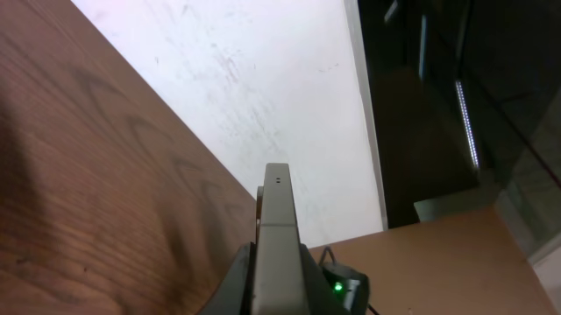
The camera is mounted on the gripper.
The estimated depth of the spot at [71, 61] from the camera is 0.355 meters.
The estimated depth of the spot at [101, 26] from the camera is 0.414 meters.
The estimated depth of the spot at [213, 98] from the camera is 0.543 meters.
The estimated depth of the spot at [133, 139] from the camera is 0.426 meters.
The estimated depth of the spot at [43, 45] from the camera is 0.324 meters.
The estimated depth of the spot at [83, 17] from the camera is 0.395 meters.
